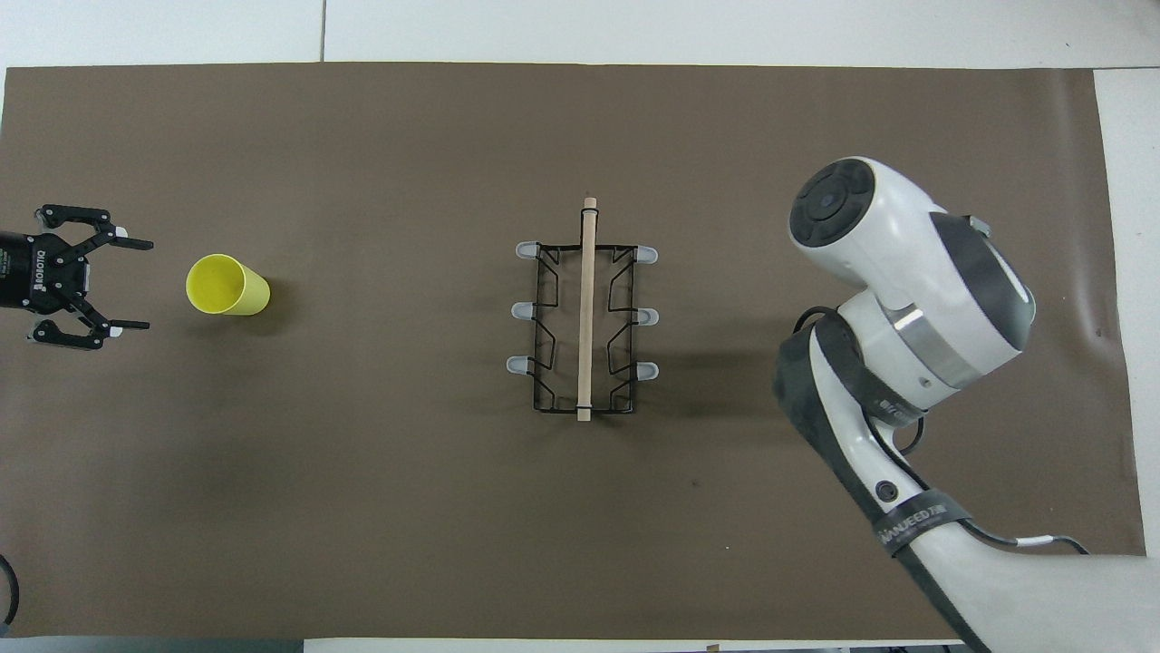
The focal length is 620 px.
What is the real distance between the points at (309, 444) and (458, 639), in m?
0.324
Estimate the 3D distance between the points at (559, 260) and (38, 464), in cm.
75.7
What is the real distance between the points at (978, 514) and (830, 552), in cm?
20.8
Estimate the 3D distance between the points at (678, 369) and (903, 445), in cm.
32.2
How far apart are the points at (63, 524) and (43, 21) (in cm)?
72.8
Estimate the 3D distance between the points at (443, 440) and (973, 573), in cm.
63.1
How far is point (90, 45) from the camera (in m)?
0.917
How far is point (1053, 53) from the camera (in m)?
0.907
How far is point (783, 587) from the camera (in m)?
0.815
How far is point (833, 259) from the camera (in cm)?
44.6
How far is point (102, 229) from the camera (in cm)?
67.3
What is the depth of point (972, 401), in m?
0.844
